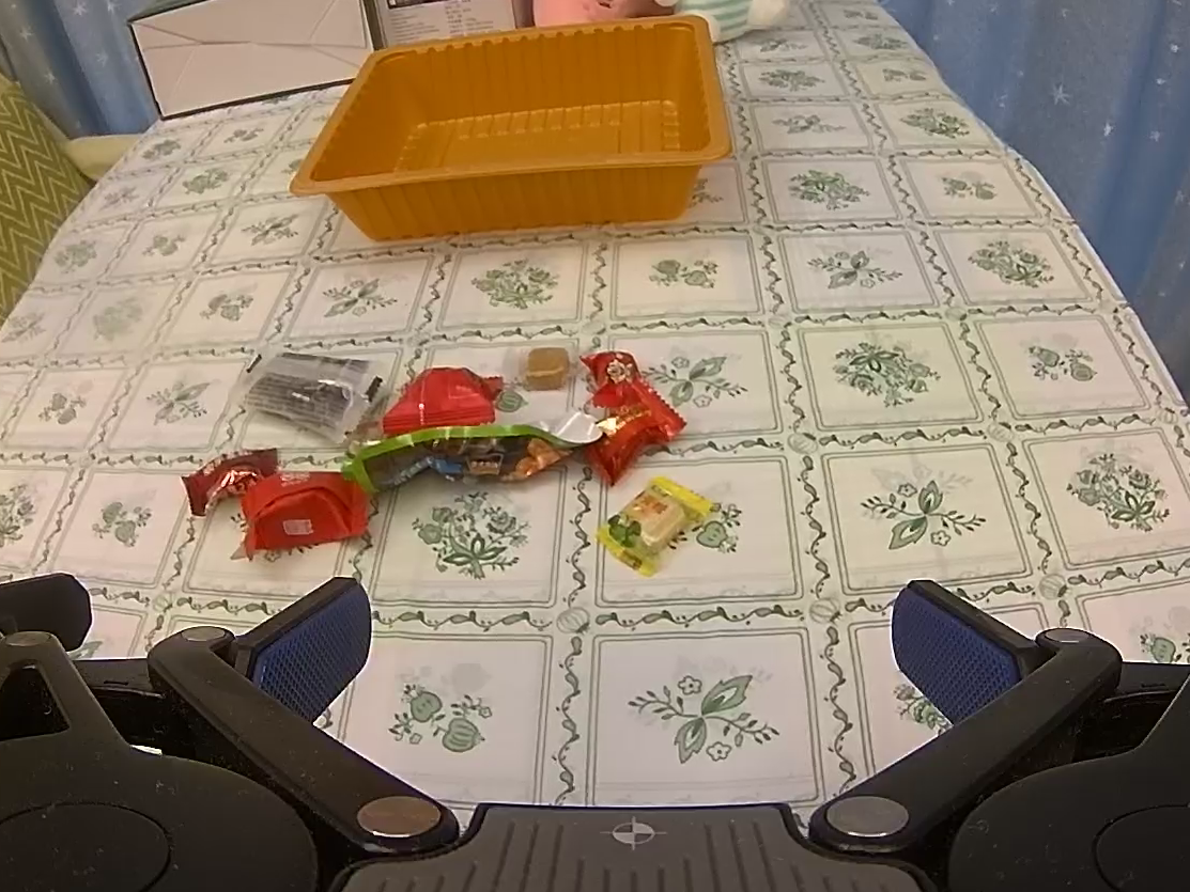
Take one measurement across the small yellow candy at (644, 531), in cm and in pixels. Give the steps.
Physical size ≈ 4.4 cm
Opposite edges: (618, 559), (687, 488)
Apparent size = √((687 − 618)² + (559 − 488)²) = 99 px
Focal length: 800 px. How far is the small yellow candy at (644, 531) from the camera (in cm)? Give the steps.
Distance = focal length × physical size ÷ apparent size = 800 × 4.4 ÷ 99 = 35.6 cm
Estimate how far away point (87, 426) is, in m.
0.413
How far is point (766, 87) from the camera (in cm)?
62.4
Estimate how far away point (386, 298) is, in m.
0.471
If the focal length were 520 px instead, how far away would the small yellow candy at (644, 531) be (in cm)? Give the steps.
Distance = focal length × physical size ÷ apparent size = 520 × 4.4 ÷ 99 = 23.1 cm
